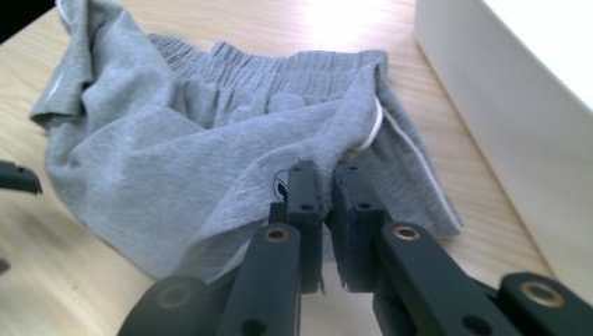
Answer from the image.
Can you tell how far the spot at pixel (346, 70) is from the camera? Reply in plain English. Along the camera's viewing axis, the spot at pixel (346, 70) is 242mm out.
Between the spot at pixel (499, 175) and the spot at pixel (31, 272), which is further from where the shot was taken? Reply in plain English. Between the spot at pixel (31, 272) and the spot at pixel (499, 175), the more distant from the lens is the spot at pixel (31, 272).
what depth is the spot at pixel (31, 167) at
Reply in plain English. The z-distance from the camera to the spot at pixel (31, 167) is 280mm.
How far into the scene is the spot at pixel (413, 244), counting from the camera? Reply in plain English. As far as I can tell, the spot at pixel (413, 244) is 67mm from the camera.
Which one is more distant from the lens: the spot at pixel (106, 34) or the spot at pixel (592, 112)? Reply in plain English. For the spot at pixel (106, 34) versus the spot at pixel (592, 112), the deeper object is the spot at pixel (106, 34).
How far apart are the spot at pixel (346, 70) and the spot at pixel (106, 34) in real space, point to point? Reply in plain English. A string stretched from the spot at pixel (346, 70) to the spot at pixel (106, 34) would measure 224mm.
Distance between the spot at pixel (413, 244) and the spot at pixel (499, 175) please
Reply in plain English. The direct distance between the spot at pixel (413, 244) and the spot at pixel (499, 175) works out to 155mm.
